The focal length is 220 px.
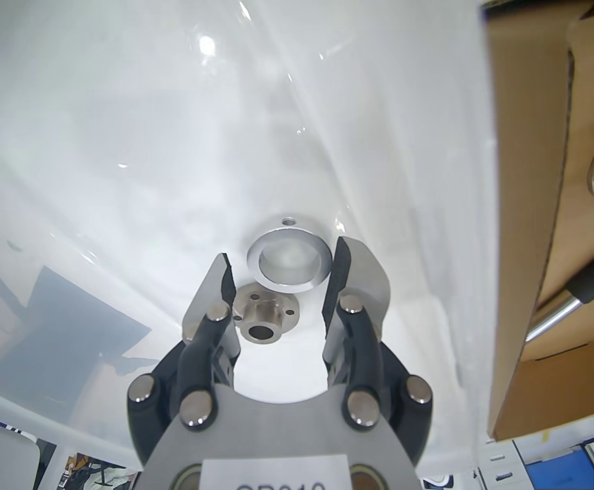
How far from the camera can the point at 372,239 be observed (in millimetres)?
143

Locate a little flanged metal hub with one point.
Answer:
(264, 321)

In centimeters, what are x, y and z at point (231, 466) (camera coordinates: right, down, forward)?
(-1.3, 4.9, 4.6)

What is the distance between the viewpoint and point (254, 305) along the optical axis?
16.9 cm

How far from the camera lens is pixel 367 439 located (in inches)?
2.04

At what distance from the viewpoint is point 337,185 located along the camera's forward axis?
0.406 ft

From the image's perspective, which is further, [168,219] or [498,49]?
[168,219]

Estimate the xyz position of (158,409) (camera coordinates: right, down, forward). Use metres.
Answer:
(-0.038, 0.048, 0.062)

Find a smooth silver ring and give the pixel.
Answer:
(252,261)

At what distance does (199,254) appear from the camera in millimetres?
159

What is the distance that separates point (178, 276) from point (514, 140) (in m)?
0.225

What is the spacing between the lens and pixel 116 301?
0.194 metres

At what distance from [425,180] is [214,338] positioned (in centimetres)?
12.8

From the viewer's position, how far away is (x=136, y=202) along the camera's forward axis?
0.136 metres

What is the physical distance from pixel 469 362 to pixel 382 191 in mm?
231

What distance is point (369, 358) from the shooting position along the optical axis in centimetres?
6.9

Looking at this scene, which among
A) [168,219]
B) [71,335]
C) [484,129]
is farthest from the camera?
[71,335]

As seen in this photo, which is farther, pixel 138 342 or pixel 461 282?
pixel 138 342

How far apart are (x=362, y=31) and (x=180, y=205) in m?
0.128
